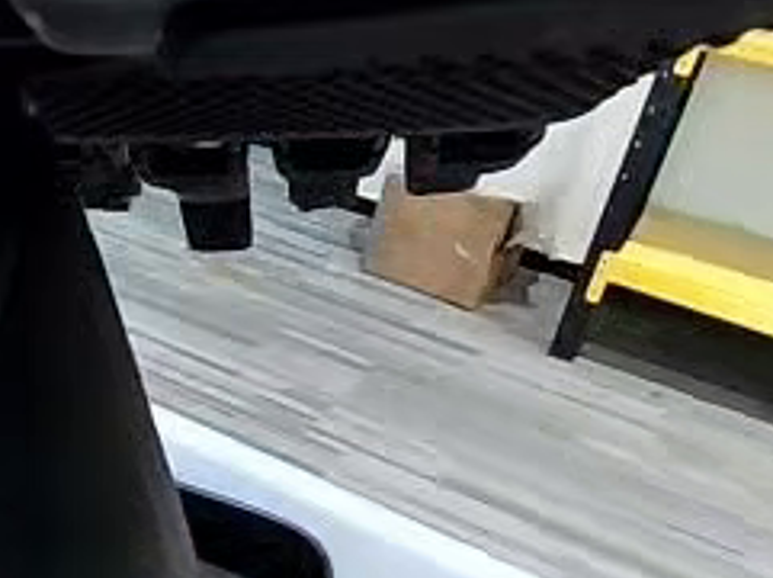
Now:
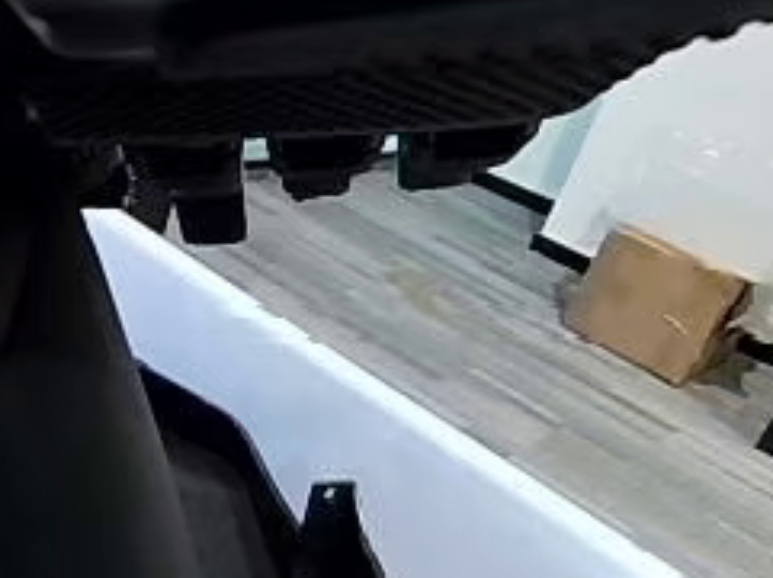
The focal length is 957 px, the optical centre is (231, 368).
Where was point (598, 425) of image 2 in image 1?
[407, 361]
